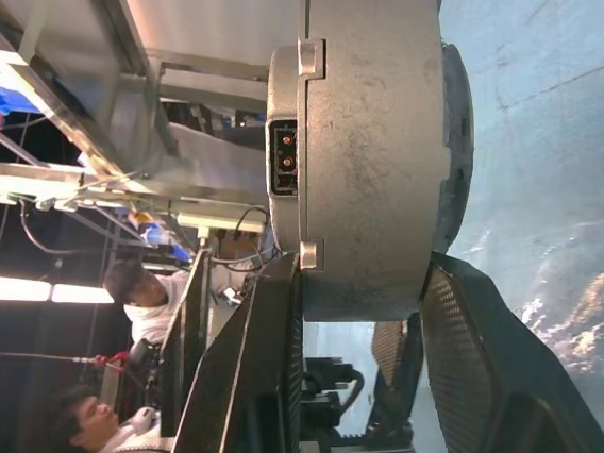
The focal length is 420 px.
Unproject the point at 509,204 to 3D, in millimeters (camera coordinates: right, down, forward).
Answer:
(101, -11, 200)

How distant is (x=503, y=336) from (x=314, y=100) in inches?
2.09

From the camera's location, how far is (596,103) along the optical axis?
15.8cm

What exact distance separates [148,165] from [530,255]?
875mm

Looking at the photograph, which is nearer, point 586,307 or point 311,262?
point 311,262

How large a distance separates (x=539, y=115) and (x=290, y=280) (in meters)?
0.164

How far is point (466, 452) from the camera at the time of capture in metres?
0.067

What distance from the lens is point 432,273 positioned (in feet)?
0.281

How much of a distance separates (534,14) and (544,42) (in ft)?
0.071

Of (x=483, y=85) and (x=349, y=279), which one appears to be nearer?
(x=349, y=279)

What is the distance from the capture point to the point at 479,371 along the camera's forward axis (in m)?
0.064

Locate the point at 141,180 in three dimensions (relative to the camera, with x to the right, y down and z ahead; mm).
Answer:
(-339, -98, 897)

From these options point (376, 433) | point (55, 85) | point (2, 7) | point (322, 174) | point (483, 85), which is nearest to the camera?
point (322, 174)

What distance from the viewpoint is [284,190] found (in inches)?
3.76

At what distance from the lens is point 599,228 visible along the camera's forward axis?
149 mm

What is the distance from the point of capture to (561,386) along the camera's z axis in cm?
6.0

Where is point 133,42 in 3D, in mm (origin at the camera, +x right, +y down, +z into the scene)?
(-320, -351, 794)

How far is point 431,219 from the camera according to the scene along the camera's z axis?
0.080 meters

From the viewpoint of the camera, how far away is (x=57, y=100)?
0.547 m

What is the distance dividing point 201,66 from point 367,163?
0.962 meters

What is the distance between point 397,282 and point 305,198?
0.085 ft

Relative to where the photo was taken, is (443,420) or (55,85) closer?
(443,420)

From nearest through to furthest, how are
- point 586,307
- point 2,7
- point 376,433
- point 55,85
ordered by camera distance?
point 586,307, point 376,433, point 2,7, point 55,85
